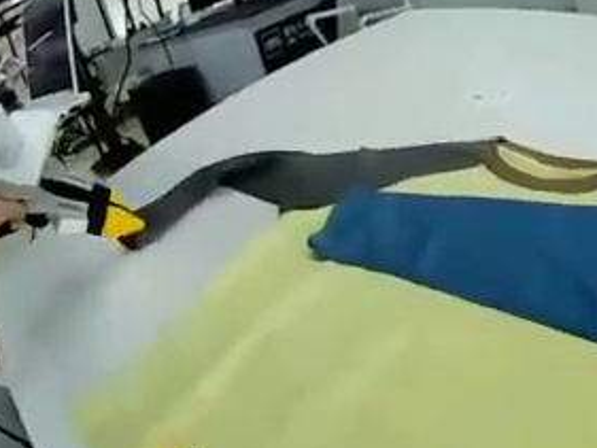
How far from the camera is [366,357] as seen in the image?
0.259 m

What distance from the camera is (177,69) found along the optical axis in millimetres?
2586

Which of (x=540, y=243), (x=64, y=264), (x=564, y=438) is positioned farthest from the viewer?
(x=64, y=264)

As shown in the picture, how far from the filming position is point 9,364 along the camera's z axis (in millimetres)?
384

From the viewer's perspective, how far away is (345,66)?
0.774 m

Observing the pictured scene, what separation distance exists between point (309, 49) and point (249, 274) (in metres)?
2.191

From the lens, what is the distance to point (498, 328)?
0.799ft

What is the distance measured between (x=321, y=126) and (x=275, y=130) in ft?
0.241

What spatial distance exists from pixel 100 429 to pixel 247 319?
140 millimetres

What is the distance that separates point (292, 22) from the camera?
222.2 centimetres

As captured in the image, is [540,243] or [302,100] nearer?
[540,243]

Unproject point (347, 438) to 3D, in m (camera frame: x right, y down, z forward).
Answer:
(0.023, 0.114, 0.220)

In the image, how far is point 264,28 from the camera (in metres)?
2.148

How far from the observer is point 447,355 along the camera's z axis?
0.241 metres

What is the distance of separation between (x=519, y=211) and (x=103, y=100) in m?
0.859

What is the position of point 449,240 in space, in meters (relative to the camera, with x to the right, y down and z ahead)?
(0.109, 0.012, 0.313)

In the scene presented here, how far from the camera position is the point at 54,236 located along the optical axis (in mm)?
593

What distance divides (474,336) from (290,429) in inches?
4.80

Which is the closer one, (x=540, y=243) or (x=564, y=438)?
(x=564, y=438)

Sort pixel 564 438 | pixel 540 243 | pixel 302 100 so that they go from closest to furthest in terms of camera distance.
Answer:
pixel 564 438 → pixel 540 243 → pixel 302 100

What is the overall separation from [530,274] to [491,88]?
0.362 meters

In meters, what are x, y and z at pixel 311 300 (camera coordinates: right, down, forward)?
(0.009, 0.054, 0.315)

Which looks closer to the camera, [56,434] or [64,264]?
[56,434]
